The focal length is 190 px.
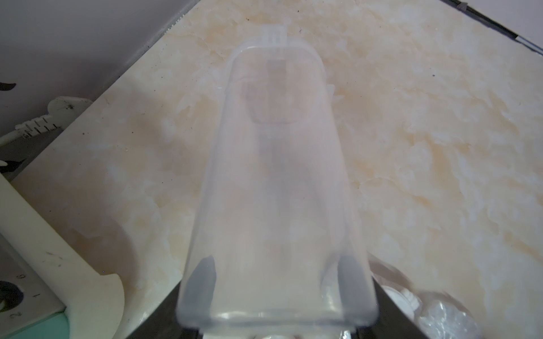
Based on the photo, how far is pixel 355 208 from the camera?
0.564 feet

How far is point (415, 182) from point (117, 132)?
0.935ft

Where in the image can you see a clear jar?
(276, 176)

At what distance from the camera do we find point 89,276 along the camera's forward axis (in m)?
0.12

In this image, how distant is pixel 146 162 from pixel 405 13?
1.074 ft

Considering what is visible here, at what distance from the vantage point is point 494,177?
7.33 inches

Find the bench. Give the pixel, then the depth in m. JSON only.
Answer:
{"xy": [441, 147], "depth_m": 0.191}

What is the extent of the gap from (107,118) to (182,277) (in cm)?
15.5

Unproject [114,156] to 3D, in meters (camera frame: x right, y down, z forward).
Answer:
(-0.145, -0.005, 0.172)

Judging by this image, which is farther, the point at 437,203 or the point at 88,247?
the point at 437,203

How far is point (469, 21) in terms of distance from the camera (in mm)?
232

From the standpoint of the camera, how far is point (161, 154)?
17.5 cm

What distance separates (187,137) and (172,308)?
14.3cm

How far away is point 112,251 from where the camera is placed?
154 millimetres

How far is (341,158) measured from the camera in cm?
18.1

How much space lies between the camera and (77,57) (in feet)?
0.66

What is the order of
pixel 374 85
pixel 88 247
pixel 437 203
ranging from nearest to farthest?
pixel 88 247 < pixel 437 203 < pixel 374 85

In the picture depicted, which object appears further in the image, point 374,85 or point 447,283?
point 374,85

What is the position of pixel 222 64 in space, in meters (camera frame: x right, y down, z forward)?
(-0.054, -0.097, 0.200)
